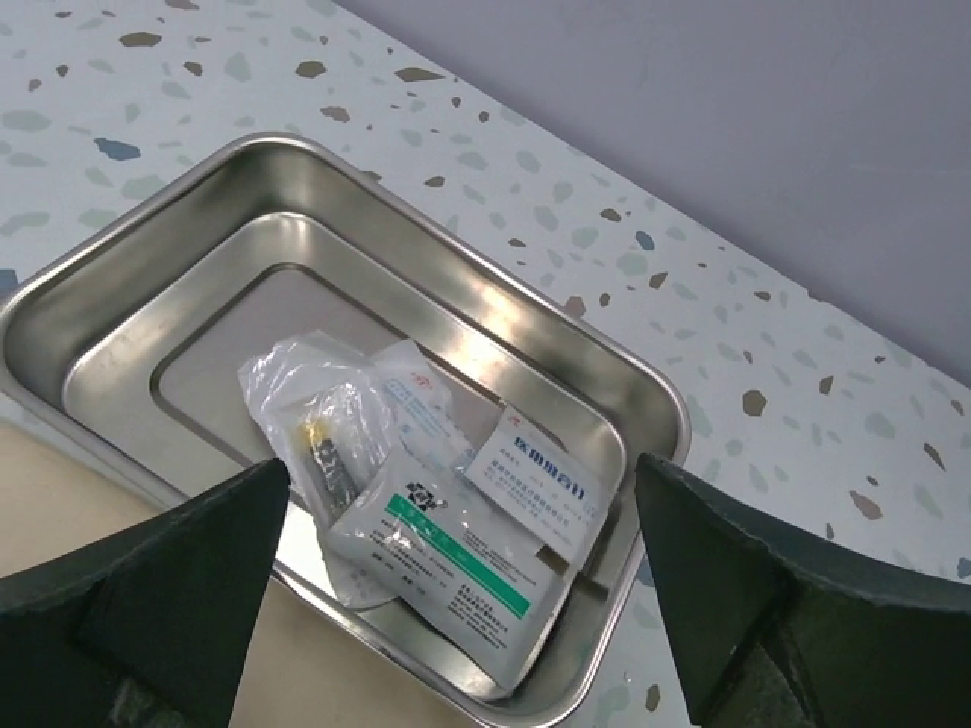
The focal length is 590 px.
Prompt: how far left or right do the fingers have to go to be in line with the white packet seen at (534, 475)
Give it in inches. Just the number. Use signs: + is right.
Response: 1.0

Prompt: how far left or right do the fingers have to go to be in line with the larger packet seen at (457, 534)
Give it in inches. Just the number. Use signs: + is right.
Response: -0.3

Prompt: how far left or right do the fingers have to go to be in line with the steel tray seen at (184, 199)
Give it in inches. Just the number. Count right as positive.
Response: -4.7

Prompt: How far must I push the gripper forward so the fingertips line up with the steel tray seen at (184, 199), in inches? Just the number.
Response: 5.3

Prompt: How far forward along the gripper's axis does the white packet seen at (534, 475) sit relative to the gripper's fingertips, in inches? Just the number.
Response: 2.3

